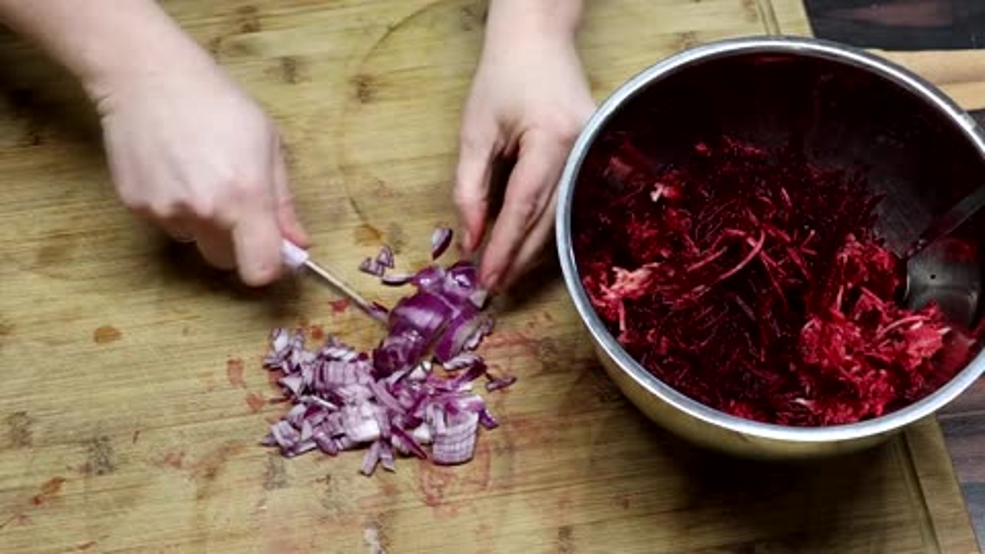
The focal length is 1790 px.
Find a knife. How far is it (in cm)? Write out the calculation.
Position in the image: (329, 278)
Edge pixels: (282, 245), (384, 319)
Apparent size = sqrt((384 - 282)^2 + (319 - 245)^2) = 126 px
Physical size: about 7.5 cm
Depth = focal length * physical size / apparent size = 1790 * 7.5 / 126 = 106.5 cm
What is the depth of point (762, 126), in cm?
105.2
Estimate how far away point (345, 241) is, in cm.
110.7
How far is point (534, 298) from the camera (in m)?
1.085
